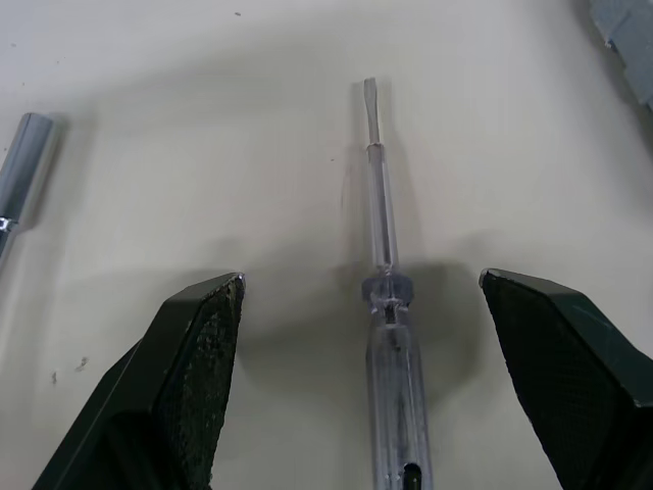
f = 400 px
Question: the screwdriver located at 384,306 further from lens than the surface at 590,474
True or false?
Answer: True

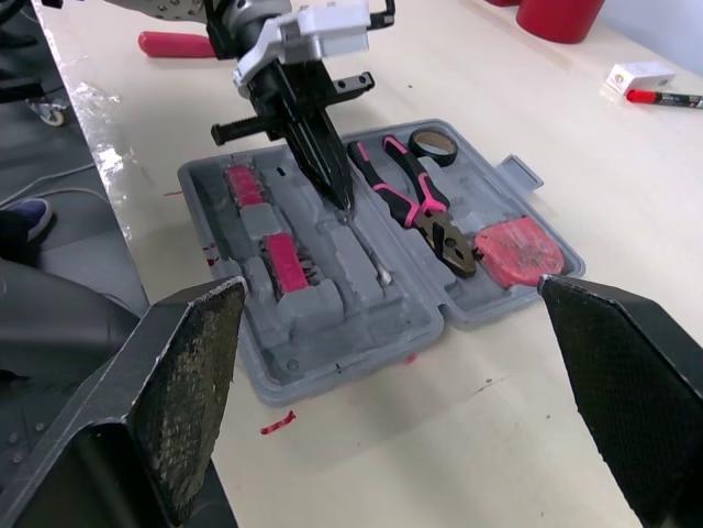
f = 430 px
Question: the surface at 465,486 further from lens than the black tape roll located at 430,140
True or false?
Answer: False

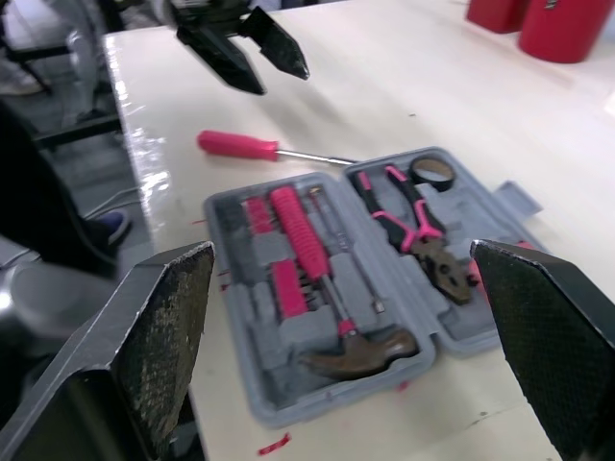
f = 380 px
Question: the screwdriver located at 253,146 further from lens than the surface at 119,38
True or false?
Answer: False

